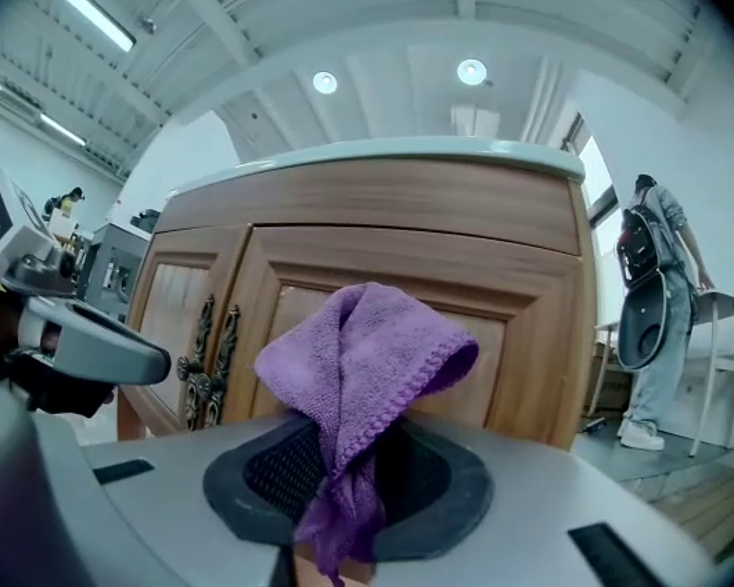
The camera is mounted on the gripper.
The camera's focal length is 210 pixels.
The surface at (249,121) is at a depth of 161 inches.
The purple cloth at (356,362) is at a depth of 4 inches.
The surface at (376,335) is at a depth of 4 inches.
